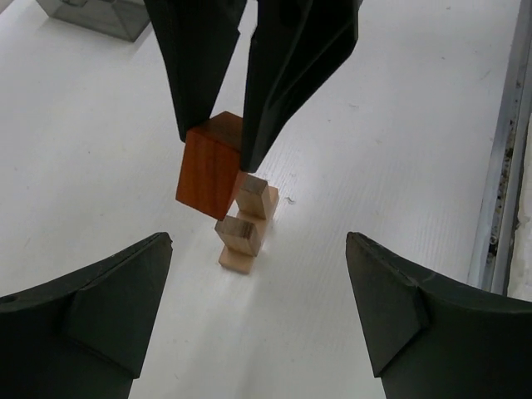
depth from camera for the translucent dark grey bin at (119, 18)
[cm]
about 40.6 cm
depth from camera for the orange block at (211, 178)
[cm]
about 16.1 cm
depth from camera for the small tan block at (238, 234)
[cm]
about 25.1 cm
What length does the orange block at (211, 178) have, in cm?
about 5.6 cm
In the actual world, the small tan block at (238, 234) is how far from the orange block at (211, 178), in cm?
about 9.7 cm
